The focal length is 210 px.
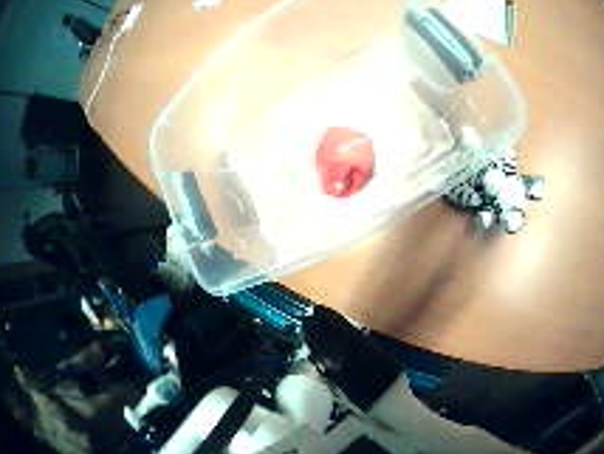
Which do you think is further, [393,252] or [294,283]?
[294,283]

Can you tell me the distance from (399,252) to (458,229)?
113mm

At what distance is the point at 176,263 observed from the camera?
3.972 feet

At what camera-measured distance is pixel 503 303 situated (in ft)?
0.96

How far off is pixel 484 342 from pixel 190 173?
0.66m

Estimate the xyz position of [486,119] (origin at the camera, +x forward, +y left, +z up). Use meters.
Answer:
(0.170, -0.217, 0.118)

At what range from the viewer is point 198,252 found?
1.031 ft

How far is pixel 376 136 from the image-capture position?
0.33m

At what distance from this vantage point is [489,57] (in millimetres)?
116

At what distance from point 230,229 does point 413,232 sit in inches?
12.98

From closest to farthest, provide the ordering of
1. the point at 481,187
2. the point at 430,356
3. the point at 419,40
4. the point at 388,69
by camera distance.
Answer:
1. the point at 419,40
2. the point at 481,187
3. the point at 388,69
4. the point at 430,356

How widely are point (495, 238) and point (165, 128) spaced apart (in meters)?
0.61

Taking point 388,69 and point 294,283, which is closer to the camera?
point 388,69

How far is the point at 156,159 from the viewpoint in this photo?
0.990 ft

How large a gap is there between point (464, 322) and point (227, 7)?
101.2 centimetres

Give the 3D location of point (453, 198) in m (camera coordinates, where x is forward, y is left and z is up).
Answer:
(0.282, -0.236, 0.037)

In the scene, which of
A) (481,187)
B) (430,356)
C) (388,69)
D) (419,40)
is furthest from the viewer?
(430,356)

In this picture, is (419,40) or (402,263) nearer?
(419,40)

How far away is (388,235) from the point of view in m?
0.36

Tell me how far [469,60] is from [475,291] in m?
0.38

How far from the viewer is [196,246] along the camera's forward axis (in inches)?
12.38

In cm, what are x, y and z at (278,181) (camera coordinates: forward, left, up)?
(42.1, 5.0, 9.0)

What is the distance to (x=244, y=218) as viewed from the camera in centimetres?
43.4
